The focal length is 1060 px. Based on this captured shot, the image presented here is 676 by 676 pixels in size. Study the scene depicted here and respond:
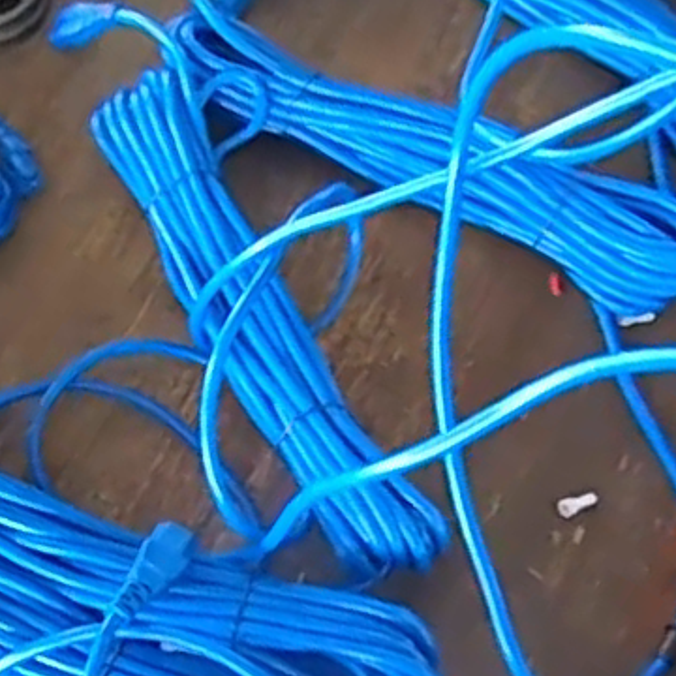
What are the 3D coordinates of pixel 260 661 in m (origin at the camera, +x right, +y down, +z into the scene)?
(-0.037, 0.156, 0.494)

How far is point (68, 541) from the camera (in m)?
0.518

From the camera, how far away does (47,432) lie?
0.582m

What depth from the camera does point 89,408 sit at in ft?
1.964

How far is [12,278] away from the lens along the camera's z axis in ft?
2.170

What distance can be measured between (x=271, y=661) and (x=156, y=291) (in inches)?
9.91

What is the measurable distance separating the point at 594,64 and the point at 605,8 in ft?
0.113

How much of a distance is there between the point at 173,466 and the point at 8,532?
108 millimetres

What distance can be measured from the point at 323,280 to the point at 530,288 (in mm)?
125

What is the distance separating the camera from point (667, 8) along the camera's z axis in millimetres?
753

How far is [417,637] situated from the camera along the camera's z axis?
19.44 inches

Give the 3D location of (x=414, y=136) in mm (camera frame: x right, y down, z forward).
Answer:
(42, -117, 665)

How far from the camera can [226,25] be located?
2.270 ft

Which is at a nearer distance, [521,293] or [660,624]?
[660,624]

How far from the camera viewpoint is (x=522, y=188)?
64.5 cm

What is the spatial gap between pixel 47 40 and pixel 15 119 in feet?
0.228

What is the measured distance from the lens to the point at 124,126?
66.1cm

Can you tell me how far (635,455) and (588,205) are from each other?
0.473 ft

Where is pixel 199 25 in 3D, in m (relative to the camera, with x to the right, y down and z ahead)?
(-0.089, -0.193, 0.693)
